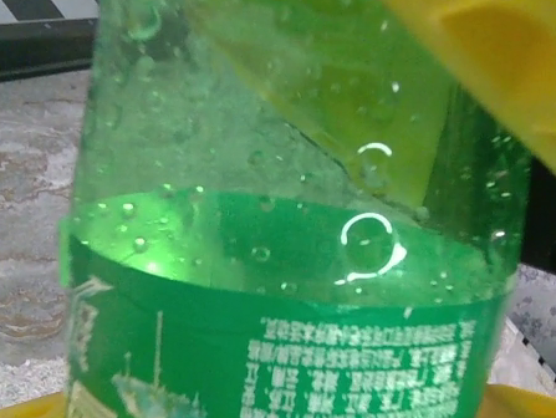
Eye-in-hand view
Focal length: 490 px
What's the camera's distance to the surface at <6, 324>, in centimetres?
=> 28.4
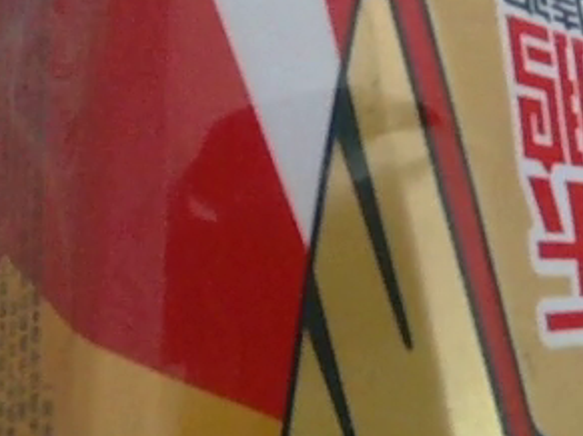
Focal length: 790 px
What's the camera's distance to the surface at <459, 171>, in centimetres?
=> 5.0
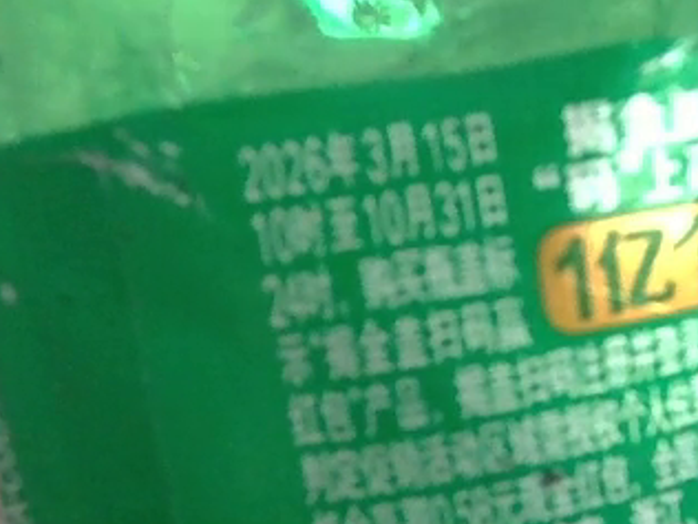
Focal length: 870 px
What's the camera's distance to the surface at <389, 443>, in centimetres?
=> 5.1
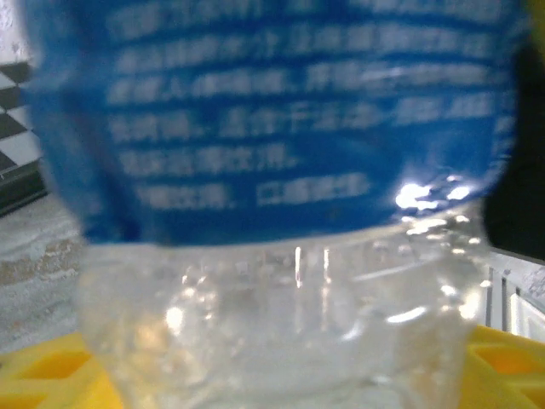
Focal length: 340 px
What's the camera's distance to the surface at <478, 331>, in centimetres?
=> 7.4
